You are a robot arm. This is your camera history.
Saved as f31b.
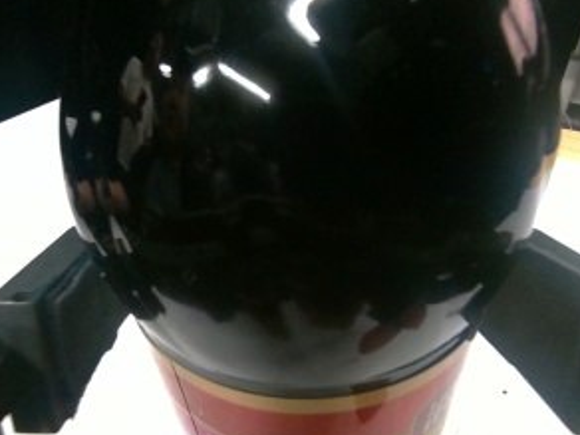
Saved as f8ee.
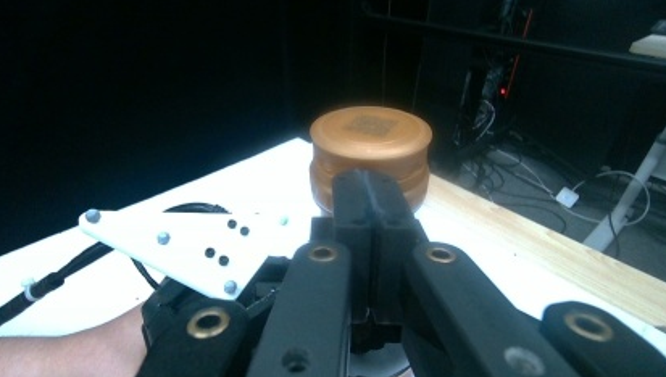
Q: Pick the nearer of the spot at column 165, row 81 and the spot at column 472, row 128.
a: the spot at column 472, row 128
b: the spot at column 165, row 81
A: b
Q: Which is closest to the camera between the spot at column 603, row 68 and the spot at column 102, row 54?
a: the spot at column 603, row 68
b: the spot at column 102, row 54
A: b
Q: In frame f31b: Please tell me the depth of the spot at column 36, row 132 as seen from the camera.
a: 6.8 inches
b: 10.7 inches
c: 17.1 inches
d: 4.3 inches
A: c
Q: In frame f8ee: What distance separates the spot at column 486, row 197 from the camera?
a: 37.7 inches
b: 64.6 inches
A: b
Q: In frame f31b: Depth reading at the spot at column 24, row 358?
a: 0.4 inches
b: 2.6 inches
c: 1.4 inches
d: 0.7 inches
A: b
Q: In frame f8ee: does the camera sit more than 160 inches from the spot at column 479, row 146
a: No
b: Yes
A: a
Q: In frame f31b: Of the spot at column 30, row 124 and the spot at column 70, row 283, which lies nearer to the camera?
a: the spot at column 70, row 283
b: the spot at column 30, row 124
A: a
